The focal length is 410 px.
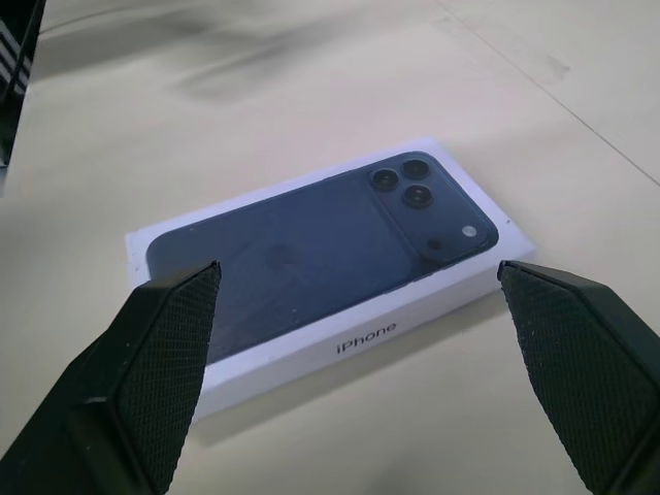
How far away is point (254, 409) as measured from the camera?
0.17 m

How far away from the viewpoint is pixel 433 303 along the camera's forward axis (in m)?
0.18

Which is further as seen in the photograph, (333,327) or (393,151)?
(393,151)

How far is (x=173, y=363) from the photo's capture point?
7.2 centimetres

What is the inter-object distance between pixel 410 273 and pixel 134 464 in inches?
5.24

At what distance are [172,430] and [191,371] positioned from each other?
0.040 feet

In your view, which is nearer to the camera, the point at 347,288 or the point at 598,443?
the point at 598,443

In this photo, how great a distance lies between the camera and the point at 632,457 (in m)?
0.06

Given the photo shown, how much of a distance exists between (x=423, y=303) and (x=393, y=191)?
0.203ft

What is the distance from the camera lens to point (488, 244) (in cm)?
18.5

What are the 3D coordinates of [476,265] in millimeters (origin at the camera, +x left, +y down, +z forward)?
(-66, 8, 178)

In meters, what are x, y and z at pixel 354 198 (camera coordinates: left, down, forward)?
(-0.015, -0.024, 0.203)

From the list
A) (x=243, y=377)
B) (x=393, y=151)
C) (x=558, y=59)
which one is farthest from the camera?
(x=558, y=59)

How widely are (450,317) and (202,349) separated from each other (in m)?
0.14

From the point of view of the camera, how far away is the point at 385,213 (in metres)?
0.20

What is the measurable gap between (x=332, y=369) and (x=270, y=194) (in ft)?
0.30

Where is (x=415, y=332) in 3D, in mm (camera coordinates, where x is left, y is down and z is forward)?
(-42, 40, 189)

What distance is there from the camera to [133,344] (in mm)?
62

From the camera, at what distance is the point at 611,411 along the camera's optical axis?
0.06m

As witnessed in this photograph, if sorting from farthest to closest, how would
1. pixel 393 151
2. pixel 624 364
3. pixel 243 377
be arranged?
pixel 393 151, pixel 243 377, pixel 624 364

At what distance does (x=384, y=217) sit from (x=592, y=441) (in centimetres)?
13.6

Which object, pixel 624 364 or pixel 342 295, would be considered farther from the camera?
pixel 342 295

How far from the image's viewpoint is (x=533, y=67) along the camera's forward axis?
0.34 meters
